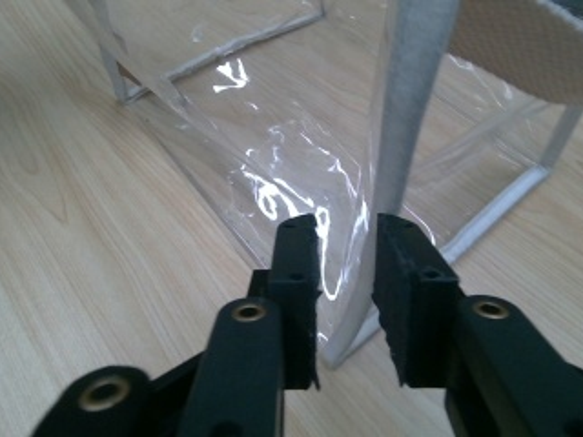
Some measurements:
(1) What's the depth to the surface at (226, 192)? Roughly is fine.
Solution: About 25 cm
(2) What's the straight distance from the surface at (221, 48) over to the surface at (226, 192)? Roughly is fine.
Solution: About 16 cm
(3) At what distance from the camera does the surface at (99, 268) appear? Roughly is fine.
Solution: About 22 cm
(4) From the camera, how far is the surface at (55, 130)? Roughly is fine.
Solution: About 29 cm
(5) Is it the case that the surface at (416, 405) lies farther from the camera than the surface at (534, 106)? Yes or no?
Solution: No
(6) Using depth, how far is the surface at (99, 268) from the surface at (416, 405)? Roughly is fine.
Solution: About 18 cm
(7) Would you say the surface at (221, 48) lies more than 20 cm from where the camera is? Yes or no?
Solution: Yes
